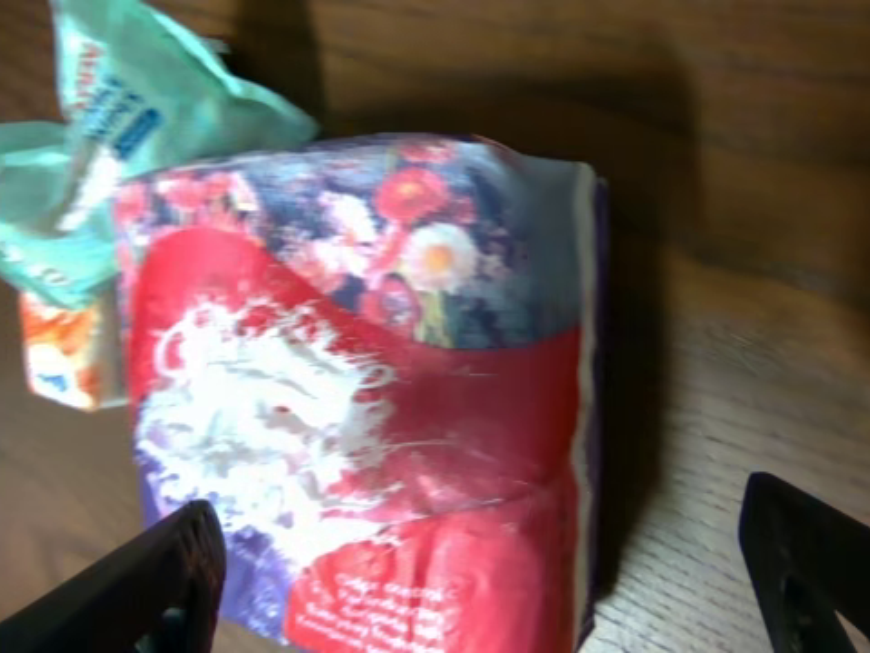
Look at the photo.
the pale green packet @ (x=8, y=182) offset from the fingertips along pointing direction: 113 mm
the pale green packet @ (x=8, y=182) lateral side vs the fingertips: Left
